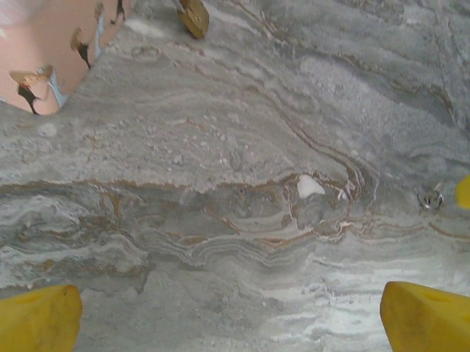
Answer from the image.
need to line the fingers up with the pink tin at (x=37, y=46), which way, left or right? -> Left
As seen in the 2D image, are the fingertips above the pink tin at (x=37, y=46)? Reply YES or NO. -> NO
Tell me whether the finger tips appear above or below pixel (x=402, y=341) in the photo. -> Above
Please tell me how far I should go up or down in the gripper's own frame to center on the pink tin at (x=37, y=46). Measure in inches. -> Up by 2.8in
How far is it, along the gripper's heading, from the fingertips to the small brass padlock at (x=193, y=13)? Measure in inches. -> 7.8in
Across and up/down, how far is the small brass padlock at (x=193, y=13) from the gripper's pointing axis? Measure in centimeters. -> Left by 2.8cm, then up by 9.2cm
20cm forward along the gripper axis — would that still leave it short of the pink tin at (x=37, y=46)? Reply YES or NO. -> NO
